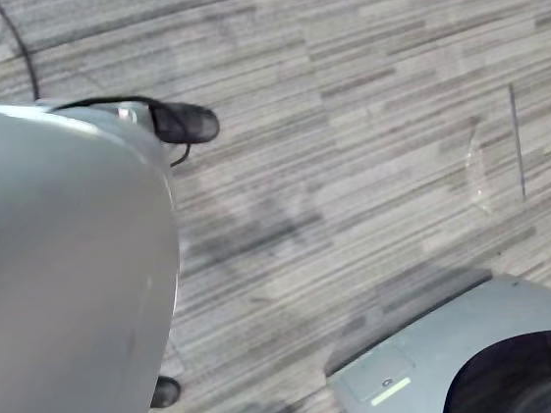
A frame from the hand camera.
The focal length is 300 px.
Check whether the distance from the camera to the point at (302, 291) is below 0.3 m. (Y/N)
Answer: N
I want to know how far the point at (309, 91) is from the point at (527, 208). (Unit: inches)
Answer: approximately 30.4 in
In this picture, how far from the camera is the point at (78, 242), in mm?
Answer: approximately 117 mm
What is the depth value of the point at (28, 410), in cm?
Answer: approximately 8.9 cm
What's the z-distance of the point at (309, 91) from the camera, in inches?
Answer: approximately 26.7 in
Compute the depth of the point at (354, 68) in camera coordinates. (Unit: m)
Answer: approximately 0.696 m
